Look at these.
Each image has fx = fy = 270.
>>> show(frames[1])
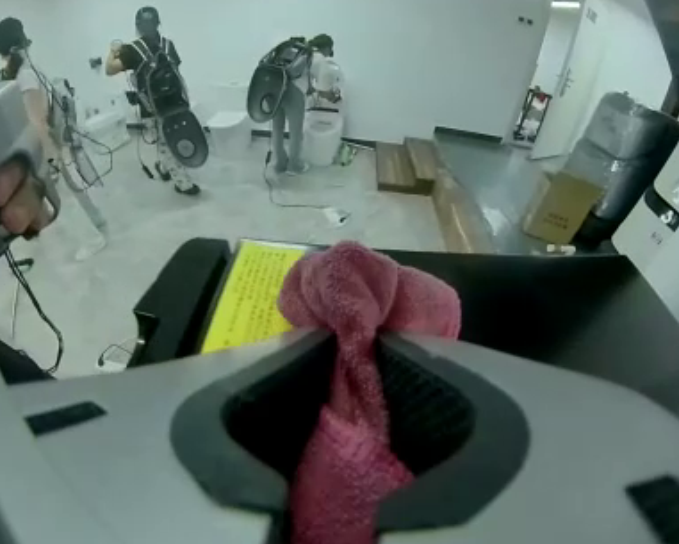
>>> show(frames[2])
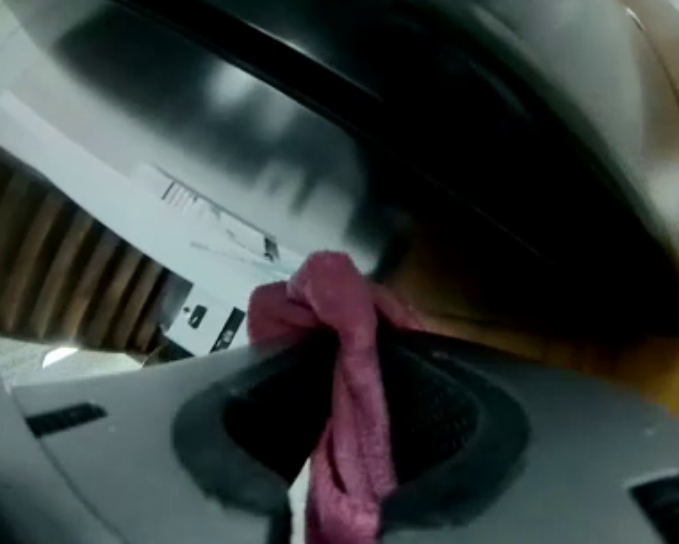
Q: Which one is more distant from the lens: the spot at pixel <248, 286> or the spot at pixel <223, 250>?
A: Between the spot at pixel <248, 286> and the spot at pixel <223, 250>, the greater distance from the camera belongs to the spot at pixel <223, 250>.
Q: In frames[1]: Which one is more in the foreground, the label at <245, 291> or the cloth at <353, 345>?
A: Of the label at <245, 291> and the cloth at <353, 345>, nearest the camera position is the cloth.
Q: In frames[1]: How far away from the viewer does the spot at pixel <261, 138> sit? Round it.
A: The camera depth at the spot at pixel <261, 138> is 298 centimetres.
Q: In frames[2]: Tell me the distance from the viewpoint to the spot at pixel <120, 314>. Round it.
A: The camera is separated from the spot at pixel <120, 314> by 229 centimetres.
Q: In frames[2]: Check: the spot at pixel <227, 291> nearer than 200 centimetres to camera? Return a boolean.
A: True
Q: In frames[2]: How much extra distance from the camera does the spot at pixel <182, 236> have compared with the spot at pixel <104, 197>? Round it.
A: Seen from the camera, the spot at pixel <182, 236> lies further off than the spot at pixel <104, 197> by about 26 centimetres.
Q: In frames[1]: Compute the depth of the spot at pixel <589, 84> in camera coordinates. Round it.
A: The camera's distance to the spot at pixel <589, 84> comes out to 189 centimetres.
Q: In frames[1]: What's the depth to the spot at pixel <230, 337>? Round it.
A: The spot at pixel <230, 337> sits 14 centimetres from the camera.
